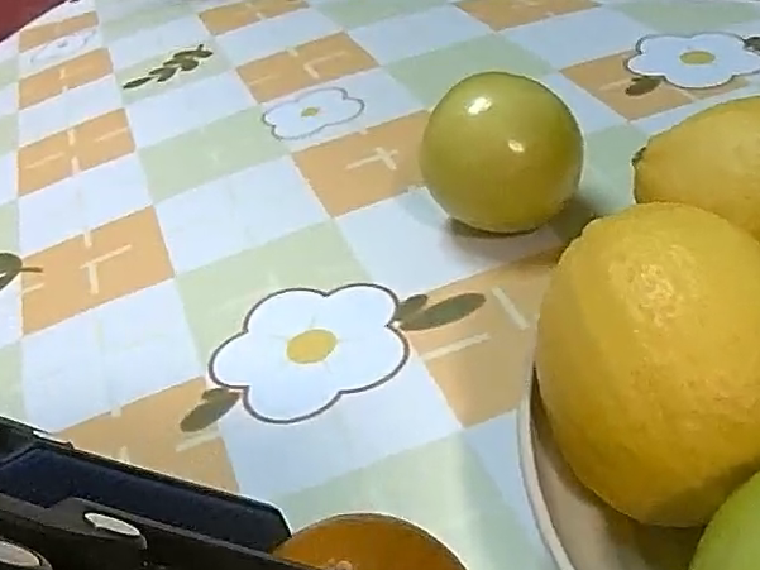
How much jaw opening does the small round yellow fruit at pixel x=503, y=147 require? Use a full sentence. Width-wise, the small round yellow fruit at pixel x=503, y=147 comes in at 4.5 centimeters.
